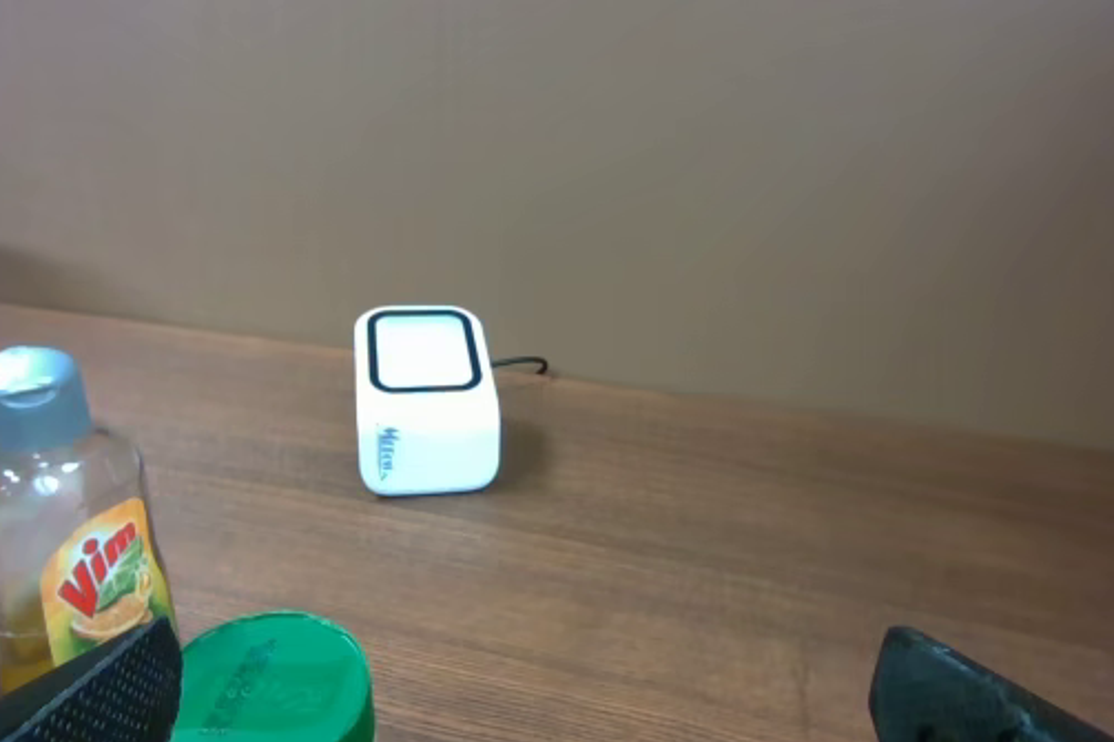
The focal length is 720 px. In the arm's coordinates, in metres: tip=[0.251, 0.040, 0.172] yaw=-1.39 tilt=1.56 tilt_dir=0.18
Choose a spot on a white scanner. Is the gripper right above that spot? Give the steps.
White scanner: pixel (428, 399)
Spot straight below the gripper: below the image
Error right in the image: about -0.057 m
Error up in the image: about 0.332 m
Image right, in the arm's axes = (cos(yaw), sin(yaw)) = (cos(-1.39), sin(-1.39)) = (0.180, -0.984)
Image up, in the arm's axes = (-sin(yaw), cos(yaw)) = (0.984, 0.180)
Move = error right * image right + error up * image up = -0.057 * (0.180, -0.984) + 0.332 * (0.984, 0.180) = (0.316, 0.116) m
Goal = tip + move = (0.251, 0.040) + (0.316, 0.116) = (0.567, 0.156) m
Distance to move = sqrt(0.316^2 + 0.116^2) = 0.337 m
Lined up (within 0.02 m)? 0.337 >= 0.02, so no
